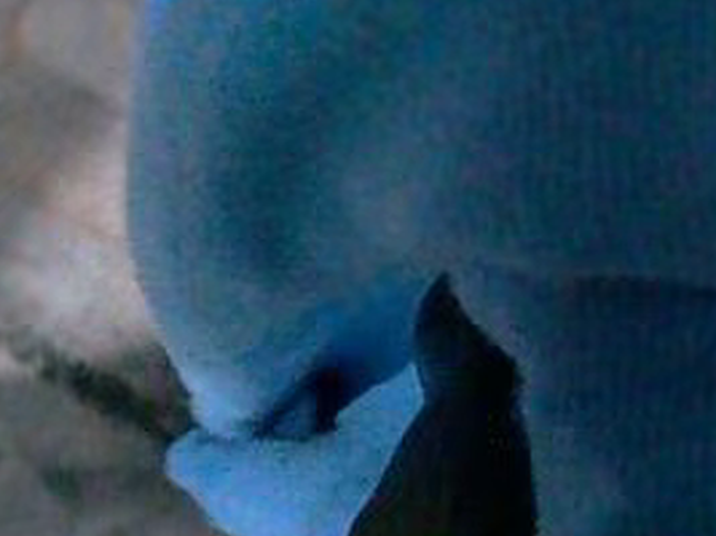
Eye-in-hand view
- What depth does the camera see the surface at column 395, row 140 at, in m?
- Approximately 0.062 m.
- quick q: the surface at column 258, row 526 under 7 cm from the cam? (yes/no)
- no
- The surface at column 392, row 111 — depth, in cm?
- 6.2 cm, roughly.
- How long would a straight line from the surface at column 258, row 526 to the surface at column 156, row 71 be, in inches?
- ~2.6 in
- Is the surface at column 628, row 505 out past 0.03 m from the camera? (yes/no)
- yes
